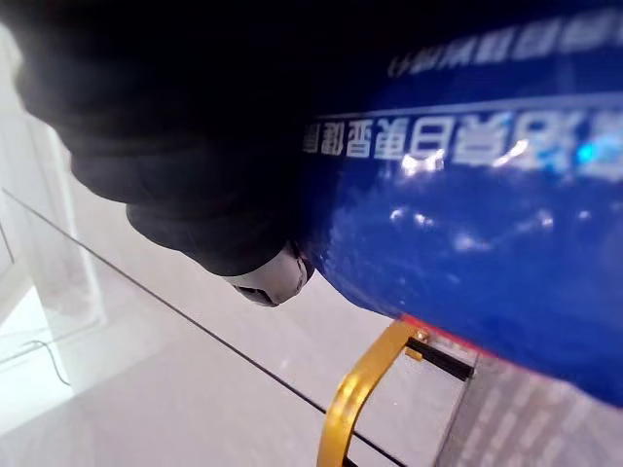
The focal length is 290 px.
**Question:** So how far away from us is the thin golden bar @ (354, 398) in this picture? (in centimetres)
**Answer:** 15.7

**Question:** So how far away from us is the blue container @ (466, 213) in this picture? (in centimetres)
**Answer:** 4.7

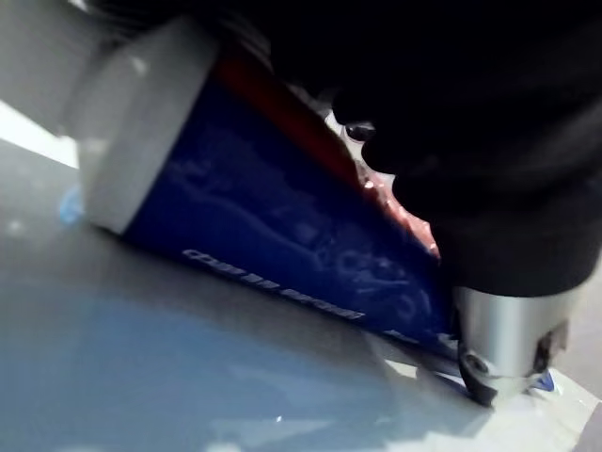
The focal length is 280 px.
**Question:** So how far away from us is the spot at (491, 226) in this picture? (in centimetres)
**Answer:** 8.5

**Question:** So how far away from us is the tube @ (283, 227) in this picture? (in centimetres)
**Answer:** 8.3

